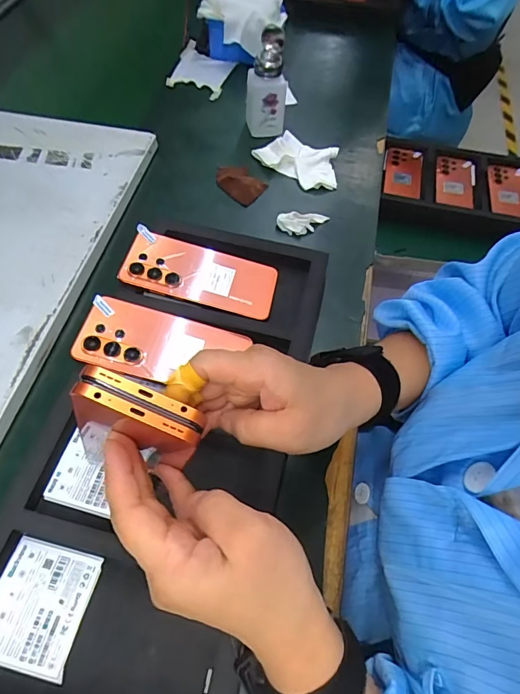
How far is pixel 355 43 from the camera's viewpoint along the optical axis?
803mm

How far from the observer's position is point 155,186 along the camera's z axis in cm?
56.4

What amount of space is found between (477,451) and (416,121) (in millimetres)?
1248

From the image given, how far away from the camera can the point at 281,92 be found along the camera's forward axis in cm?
61.0

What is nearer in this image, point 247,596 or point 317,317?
point 247,596

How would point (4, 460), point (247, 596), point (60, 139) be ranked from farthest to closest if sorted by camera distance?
point (60, 139) > point (4, 460) > point (247, 596)

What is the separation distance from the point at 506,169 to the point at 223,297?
0.889m

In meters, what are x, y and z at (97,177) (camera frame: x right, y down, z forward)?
(-0.218, -0.227, 0.562)

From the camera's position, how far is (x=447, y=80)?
1.198m

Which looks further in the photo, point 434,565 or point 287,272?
point 287,272

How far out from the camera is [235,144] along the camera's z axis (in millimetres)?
631

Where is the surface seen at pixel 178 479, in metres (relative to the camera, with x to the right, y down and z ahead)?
(-0.054, 0.088, 0.280)

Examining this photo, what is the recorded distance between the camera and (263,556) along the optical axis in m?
0.217

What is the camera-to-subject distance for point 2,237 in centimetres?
50.6

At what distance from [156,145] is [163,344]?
0.345 meters

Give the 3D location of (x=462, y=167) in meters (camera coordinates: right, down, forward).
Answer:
(0.482, -0.428, 1.000)

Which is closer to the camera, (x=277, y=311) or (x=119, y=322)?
(x=119, y=322)

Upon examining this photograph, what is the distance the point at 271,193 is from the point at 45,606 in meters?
0.528

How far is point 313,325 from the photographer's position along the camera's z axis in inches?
18.39

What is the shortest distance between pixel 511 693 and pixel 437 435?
0.435ft

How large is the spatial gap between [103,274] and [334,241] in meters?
0.297

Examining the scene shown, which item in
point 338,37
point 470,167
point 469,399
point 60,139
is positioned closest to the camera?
point 469,399

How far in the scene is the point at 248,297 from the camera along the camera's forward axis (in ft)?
1.565
